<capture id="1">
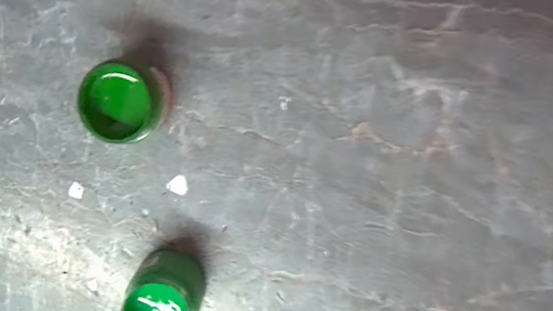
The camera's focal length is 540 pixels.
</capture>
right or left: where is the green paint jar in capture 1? left
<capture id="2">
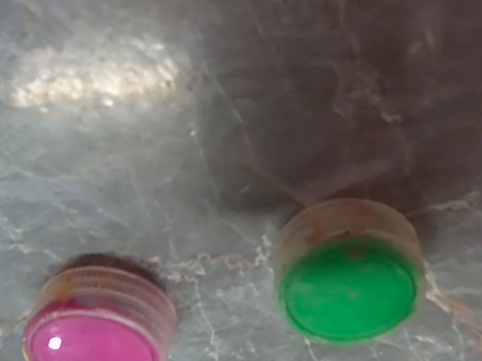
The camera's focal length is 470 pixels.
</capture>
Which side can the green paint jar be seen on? right
